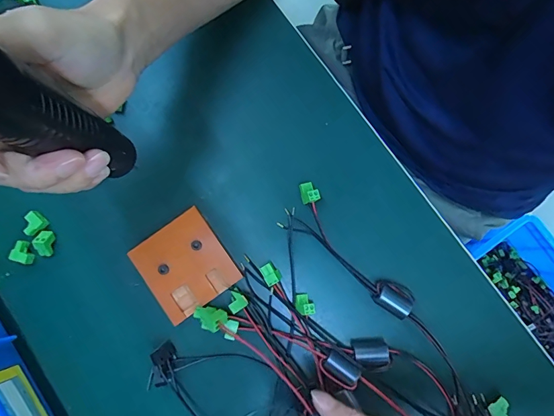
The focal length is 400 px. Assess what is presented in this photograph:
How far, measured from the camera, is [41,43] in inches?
7.87

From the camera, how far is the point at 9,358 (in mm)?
332

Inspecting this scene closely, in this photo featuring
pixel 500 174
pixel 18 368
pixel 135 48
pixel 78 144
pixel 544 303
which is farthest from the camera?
pixel 544 303

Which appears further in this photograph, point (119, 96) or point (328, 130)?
point (328, 130)

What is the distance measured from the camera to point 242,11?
1.191 feet

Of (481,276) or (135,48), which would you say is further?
(481,276)

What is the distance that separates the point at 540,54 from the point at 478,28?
0.146 ft

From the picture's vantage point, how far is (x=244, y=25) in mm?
375

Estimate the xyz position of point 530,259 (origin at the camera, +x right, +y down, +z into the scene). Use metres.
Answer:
(0.618, 0.124, 0.960)

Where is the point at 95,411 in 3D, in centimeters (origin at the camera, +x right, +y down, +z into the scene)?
(-15.6, 17.5, 34.3)

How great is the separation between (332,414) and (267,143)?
25.4cm

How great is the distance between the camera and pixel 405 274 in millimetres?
444

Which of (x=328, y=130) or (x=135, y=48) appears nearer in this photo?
(x=135, y=48)

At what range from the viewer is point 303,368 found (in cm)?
33.6

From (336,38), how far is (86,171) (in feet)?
1.240

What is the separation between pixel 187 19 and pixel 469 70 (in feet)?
0.726

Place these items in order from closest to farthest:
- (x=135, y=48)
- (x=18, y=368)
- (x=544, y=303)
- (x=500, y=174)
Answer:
1. (x=135, y=48)
2. (x=18, y=368)
3. (x=500, y=174)
4. (x=544, y=303)

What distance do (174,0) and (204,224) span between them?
0.588 feet

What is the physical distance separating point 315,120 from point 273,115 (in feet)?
0.154

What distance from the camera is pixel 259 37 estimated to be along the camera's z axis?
0.386 m

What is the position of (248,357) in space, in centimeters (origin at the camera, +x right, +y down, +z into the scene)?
(-2.5, 12.9, 34.3)

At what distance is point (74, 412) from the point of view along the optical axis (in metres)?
0.343

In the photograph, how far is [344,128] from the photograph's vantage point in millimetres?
432
